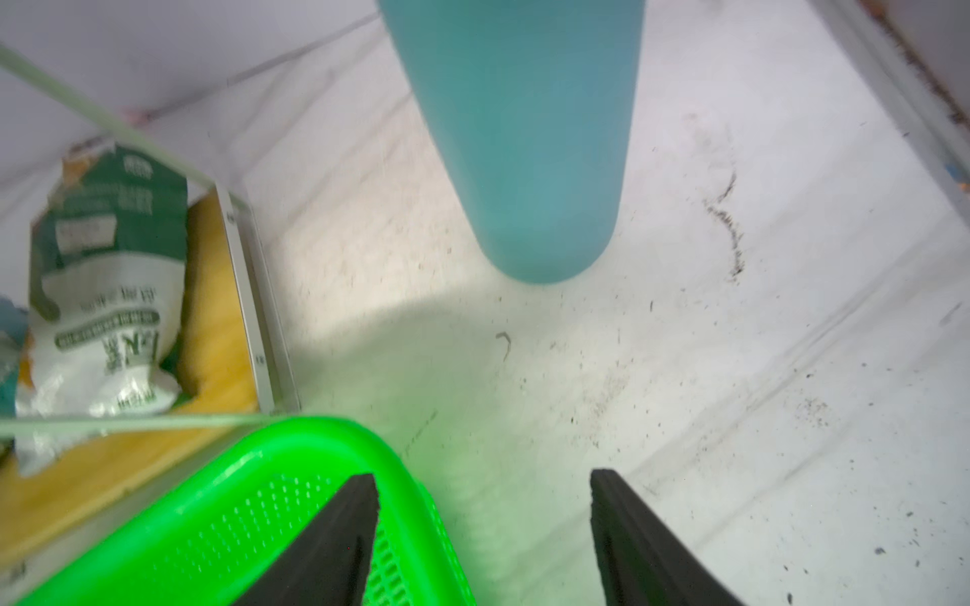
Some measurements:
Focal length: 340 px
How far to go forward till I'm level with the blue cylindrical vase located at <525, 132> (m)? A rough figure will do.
0.06 meters.
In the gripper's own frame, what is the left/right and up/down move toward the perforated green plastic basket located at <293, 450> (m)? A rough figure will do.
Left 0.09 meters, down 0.04 meters.
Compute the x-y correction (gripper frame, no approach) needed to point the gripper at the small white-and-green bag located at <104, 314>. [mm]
Left 258 millimeters, down 27 millimeters.
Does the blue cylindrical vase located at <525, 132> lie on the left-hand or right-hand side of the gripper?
Right.
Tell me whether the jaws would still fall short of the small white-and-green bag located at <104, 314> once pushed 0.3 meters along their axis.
No.
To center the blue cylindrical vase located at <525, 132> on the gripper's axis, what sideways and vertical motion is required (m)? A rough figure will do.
Right 0.01 meters, up 0.08 meters.
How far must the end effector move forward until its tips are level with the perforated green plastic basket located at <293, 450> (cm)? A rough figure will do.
5 centimeters.
